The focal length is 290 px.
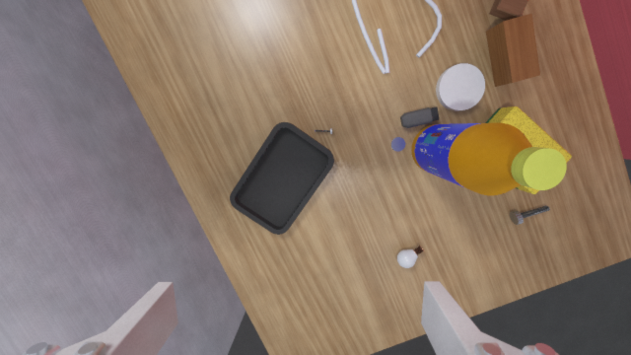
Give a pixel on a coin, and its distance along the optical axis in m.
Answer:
(397, 144), 0.401 m

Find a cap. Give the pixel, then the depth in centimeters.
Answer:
(460, 87), 37.7 centimeters

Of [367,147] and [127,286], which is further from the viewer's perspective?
[127,286]

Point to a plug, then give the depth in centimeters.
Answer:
(419, 117), 38.2 centimeters

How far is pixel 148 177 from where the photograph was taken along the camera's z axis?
632 millimetres

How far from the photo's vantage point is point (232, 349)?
5.052 ft

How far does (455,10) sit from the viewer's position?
37.3 cm

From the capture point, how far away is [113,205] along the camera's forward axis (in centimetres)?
51.1

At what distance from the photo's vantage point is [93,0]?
38.0 cm

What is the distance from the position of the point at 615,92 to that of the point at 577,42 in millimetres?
439

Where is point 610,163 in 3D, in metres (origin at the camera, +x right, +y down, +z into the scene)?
(0.405, -0.020, 0.401)

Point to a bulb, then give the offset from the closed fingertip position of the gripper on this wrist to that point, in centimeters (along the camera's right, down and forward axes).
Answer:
(409,256), offset (13.8, 5.6, 28.1)

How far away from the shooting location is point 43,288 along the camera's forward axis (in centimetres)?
35.5

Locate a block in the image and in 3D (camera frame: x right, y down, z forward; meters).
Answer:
(513,50), at (0.234, -0.150, 0.345)

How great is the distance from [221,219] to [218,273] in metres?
0.38

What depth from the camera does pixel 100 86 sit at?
0.61 m

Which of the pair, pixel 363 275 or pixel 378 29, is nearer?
pixel 378 29

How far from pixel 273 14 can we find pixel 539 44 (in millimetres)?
346

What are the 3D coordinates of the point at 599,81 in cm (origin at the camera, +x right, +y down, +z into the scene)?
(37.3, -12.6, 38.4)

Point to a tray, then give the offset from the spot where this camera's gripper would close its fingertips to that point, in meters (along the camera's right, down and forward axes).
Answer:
(281, 177), offset (-0.041, -0.053, 0.286)

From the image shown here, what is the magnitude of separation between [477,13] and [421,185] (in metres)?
0.23

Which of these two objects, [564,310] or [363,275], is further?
[564,310]

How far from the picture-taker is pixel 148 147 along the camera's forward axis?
679 millimetres
